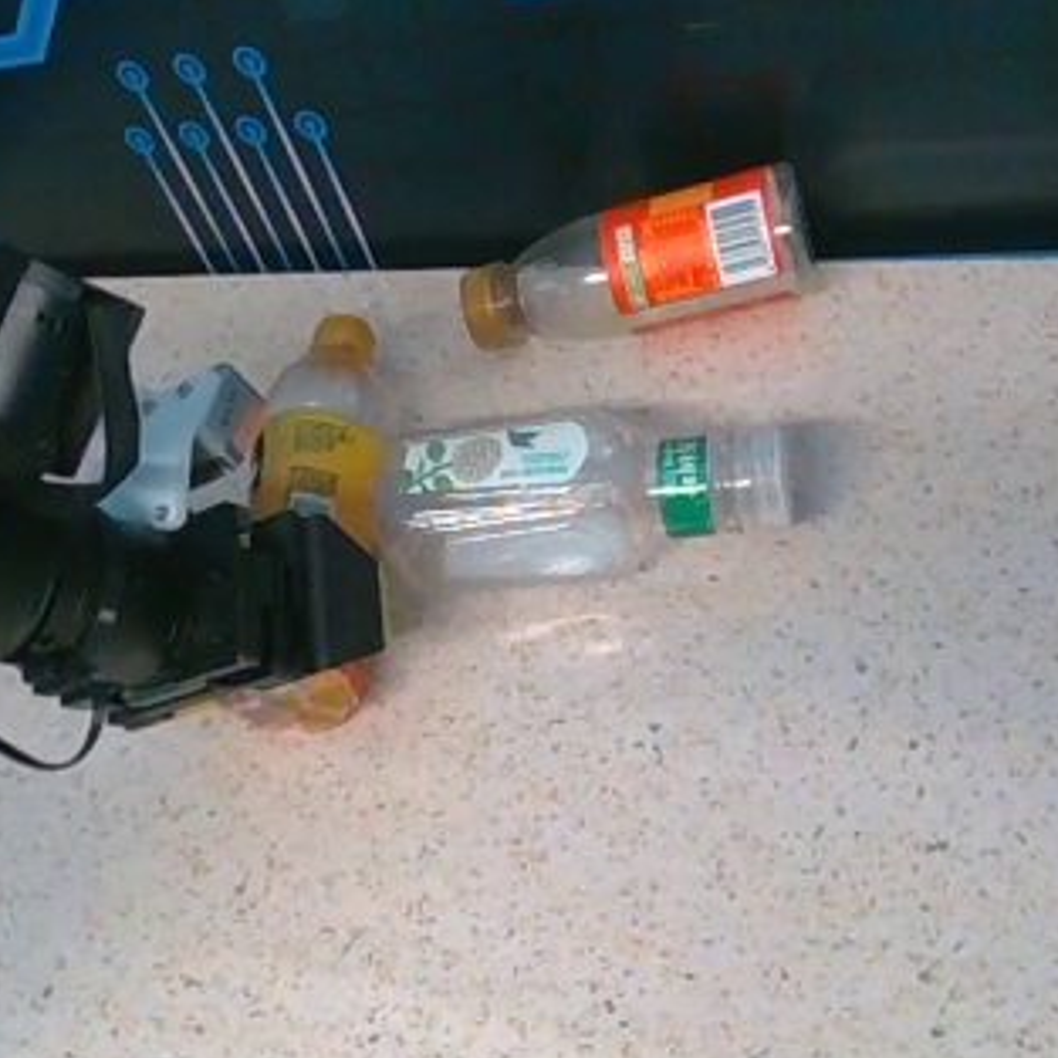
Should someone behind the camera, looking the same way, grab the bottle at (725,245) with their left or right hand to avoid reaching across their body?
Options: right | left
right
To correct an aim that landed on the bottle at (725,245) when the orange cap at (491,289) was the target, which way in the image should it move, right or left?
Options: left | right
left
